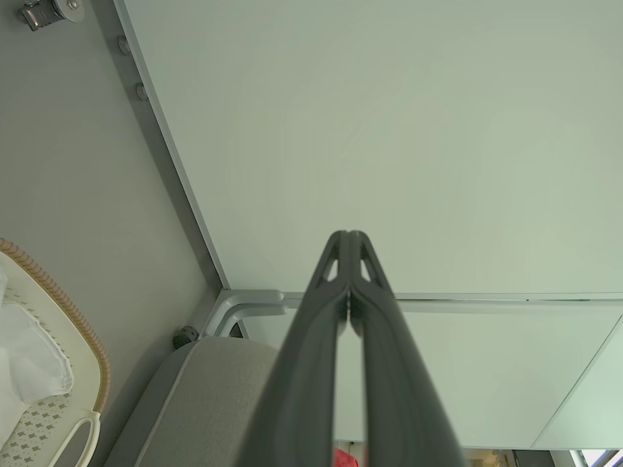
Quick one: depth of the surface at (340, 128), in millimeters? No need to be exact. Tell me briefly. Approximately 622 millimetres.
How far from the camera would you say the surface at (311, 256) is, in millimeters? No need to be exact. Tell me briefly. 841 millimetres.
In the actual world, the surface at (335, 156) is how far from the surface at (125, 194), in millimeters? No need to be exact. Tell me briefly. 438 millimetres
